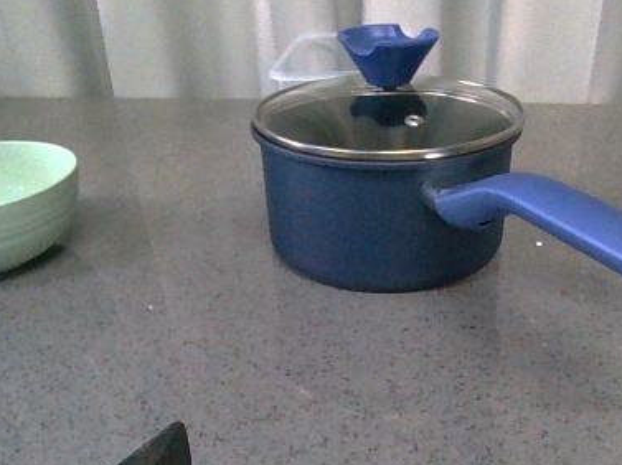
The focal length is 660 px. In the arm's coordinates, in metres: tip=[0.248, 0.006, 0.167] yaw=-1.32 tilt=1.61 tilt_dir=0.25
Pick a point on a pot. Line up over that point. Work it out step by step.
Pot: pixel (375, 205)
Where the gripper would land: below the picture
Offset right in the picture ≈ -0.019 m
Offset up in the picture ≈ 0.264 m
Picture right, in the arm's axes = (cos(yaw), sin(yaw)) = (cos(-1.32), sin(-1.32)) = (0.248, -0.969)
Picture up, in the arm's axes = (-sin(yaw), cos(yaw)) = (0.969, 0.248)
Move = offset right × picture right + offset up × picture up = -0.019 × (0.248, -0.969) + 0.264 × (0.969, 0.248) = (0.251, 0.084) m
Target = tip + move = (0.248, 0.006) + (0.251, 0.084) = (0.499, 0.090) m
Length of the move = √(0.251² + 0.084²) = 0.265 m
Already lined up (within 0.02 m)? 0.265 ≥ 0.02, so no
